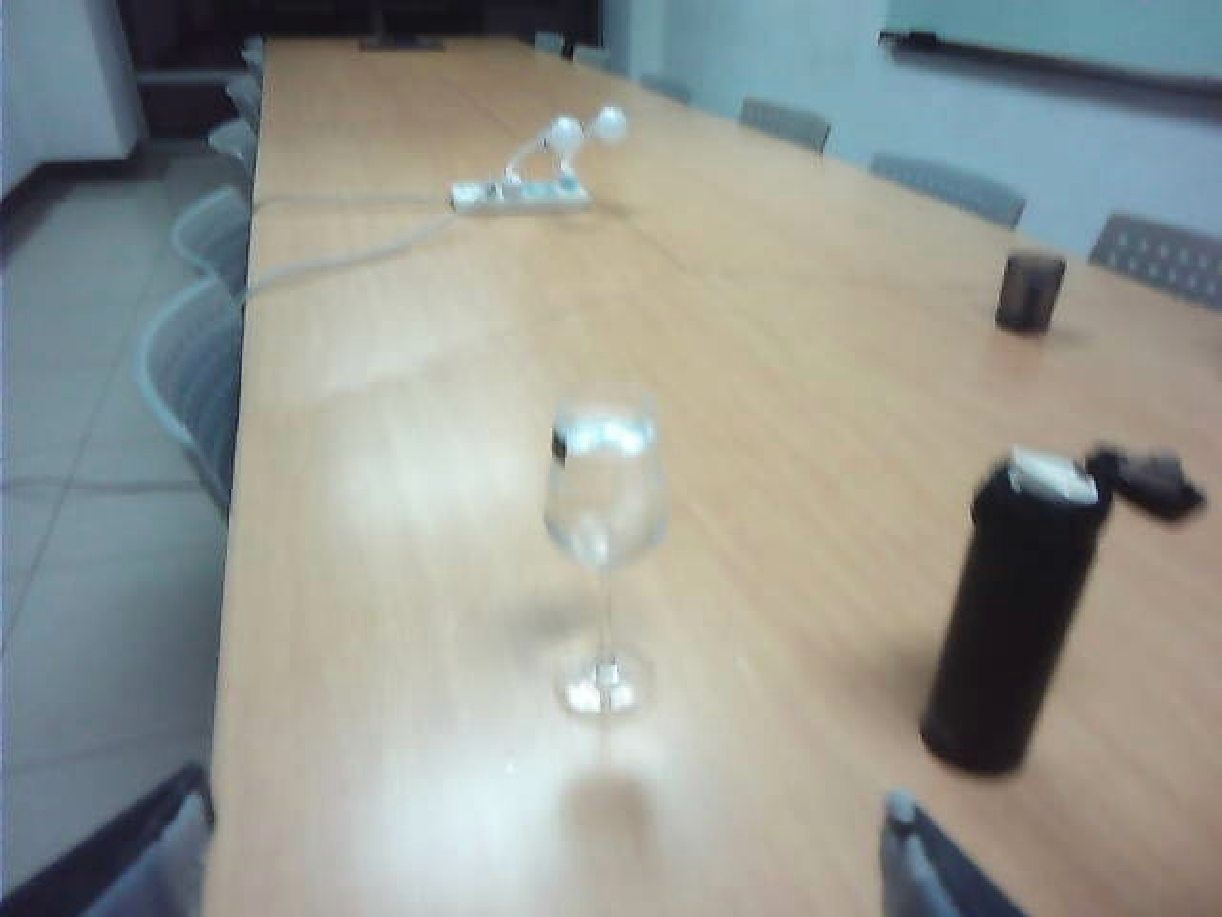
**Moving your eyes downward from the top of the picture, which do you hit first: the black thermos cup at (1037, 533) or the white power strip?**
The white power strip

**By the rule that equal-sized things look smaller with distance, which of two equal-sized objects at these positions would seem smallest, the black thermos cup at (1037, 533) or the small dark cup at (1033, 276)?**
The small dark cup

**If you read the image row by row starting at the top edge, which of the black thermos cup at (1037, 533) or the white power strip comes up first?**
The white power strip

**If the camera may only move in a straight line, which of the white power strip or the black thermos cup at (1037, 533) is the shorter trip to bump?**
The black thermos cup

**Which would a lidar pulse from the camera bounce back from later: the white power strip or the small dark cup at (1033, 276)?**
The white power strip

